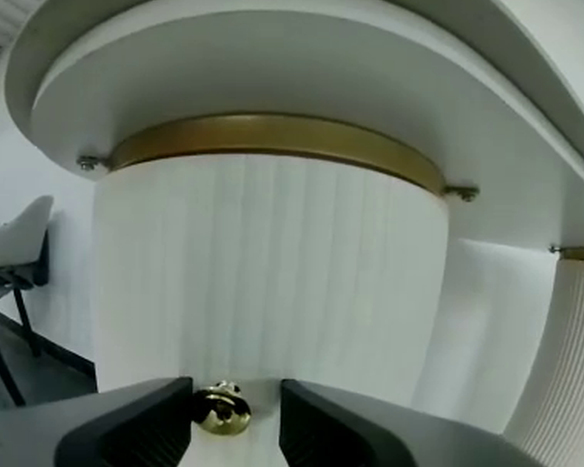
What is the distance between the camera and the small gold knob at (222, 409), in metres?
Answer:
0.08 metres.
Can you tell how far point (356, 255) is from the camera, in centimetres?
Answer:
11 centimetres.
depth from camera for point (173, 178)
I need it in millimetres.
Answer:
95 millimetres.
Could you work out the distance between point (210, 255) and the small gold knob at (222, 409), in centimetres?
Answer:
7 centimetres.
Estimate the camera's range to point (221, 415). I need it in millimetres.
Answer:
82 millimetres.
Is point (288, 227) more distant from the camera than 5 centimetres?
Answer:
Yes.
